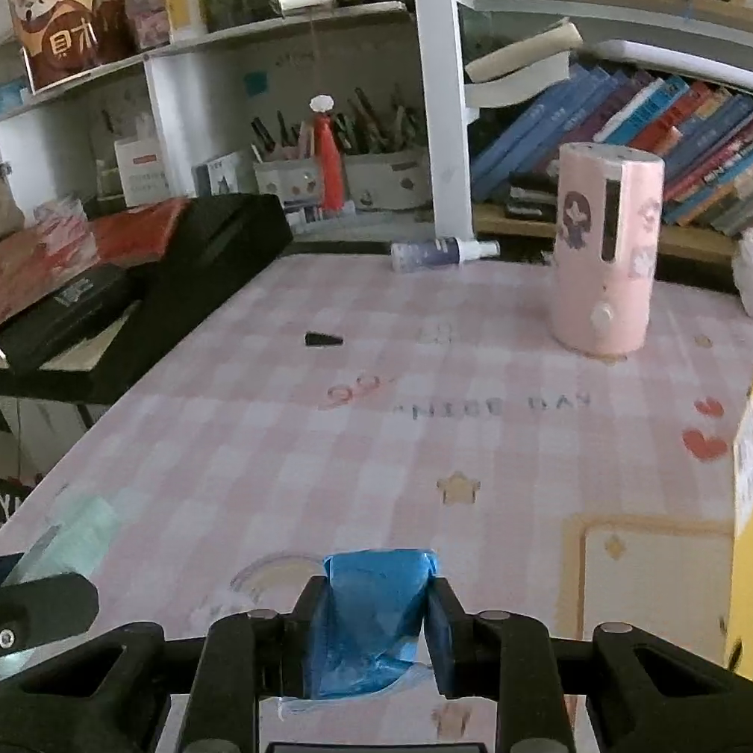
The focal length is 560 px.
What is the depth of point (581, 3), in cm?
45.4
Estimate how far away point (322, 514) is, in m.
0.325
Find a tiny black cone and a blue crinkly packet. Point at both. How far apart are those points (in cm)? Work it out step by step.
Tiny black cone: pixel (322, 339), depth ~ 47.7 cm
Blue crinkly packet: pixel (366, 621), depth ~ 13.0 cm
Gap in the image plane ~ 14.8 cm
Depth gap = 47.7 - 13.0 = 34.7 cm
Distance = sqrt(gap in the image plane**2 + depth gap**2) = sqrt(14.8**2 + 34.7**2) = 37.7 cm
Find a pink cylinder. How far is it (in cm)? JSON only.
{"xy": [608, 250], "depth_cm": 36.4}
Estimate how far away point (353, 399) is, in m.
0.410
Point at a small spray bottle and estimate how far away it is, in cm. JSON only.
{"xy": [438, 254], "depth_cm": 57.1}
